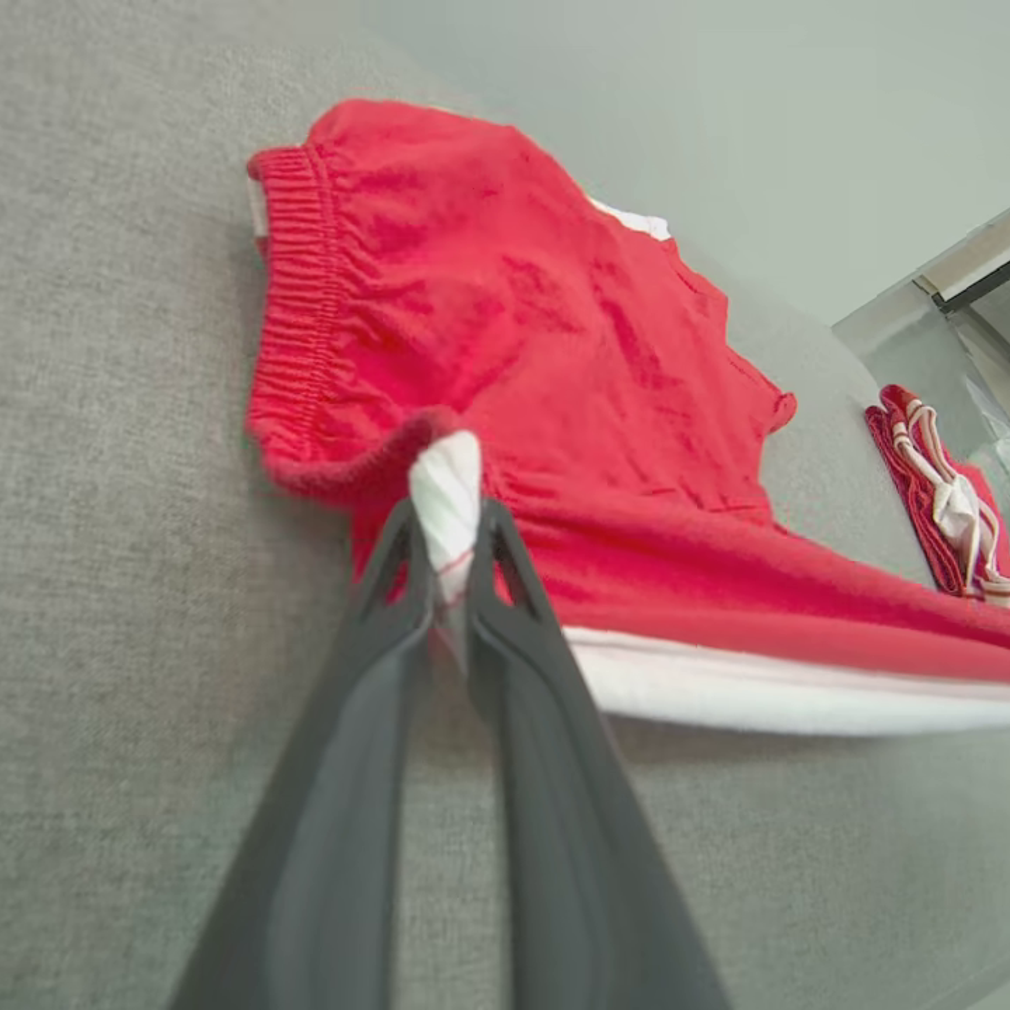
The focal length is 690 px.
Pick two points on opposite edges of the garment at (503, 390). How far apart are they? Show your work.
True span ~ 23.0 cm
Edges: (248, 168), (894, 731)
Apparent span = sqrt((894 - 248)**2 + (731 - 168)**2) = 857 px
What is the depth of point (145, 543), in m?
0.148
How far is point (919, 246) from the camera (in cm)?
101.9
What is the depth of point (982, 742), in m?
0.369
